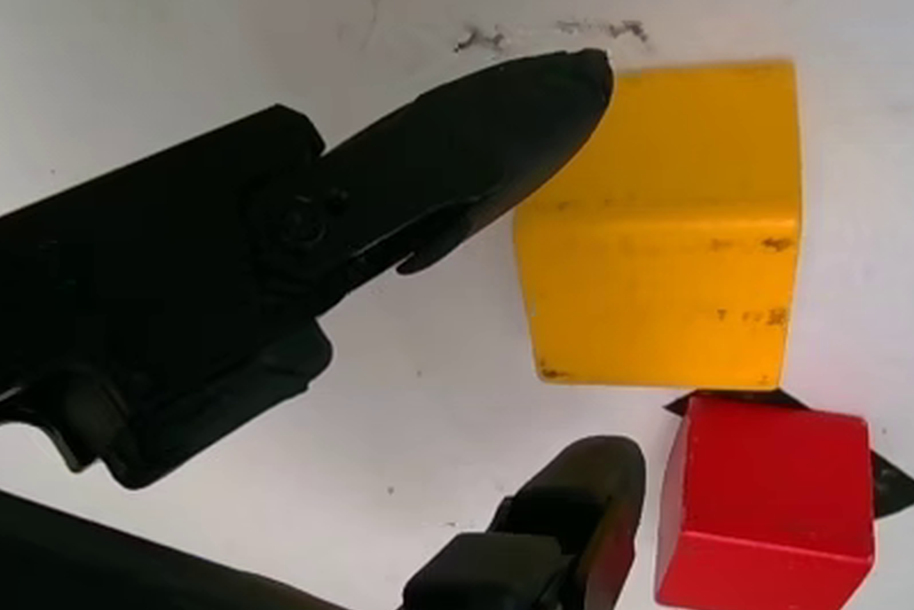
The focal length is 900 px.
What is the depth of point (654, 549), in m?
0.339
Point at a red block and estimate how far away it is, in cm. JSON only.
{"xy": [768, 485], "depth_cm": 23.9}
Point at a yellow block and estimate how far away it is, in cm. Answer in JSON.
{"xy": [656, 248], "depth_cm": 15.8}
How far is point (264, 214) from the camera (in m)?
0.087
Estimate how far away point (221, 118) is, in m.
0.220
